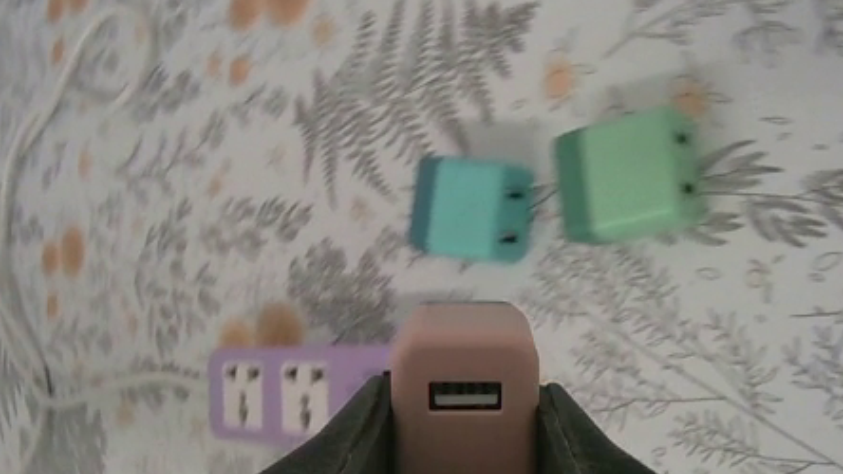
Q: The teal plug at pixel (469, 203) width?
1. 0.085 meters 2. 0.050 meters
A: 2
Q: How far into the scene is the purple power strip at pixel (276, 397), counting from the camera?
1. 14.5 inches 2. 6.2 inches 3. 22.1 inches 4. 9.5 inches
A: 1
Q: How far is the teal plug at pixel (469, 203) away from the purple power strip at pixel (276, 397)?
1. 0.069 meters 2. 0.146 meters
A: 2
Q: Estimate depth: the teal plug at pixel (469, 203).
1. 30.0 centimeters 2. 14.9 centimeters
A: 1
